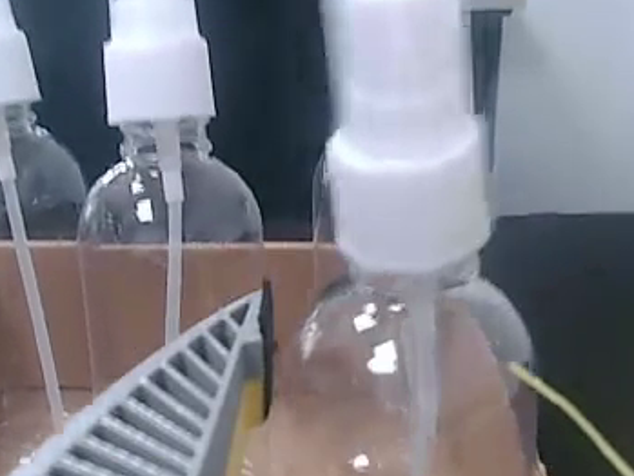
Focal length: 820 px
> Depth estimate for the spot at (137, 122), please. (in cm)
19.1 cm.
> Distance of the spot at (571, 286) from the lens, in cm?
38.2 cm.
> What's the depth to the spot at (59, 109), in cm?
50.7 cm.
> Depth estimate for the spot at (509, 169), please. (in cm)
169.7 cm.
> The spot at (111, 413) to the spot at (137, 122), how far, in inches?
4.1 in.
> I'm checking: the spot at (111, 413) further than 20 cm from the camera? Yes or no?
No.
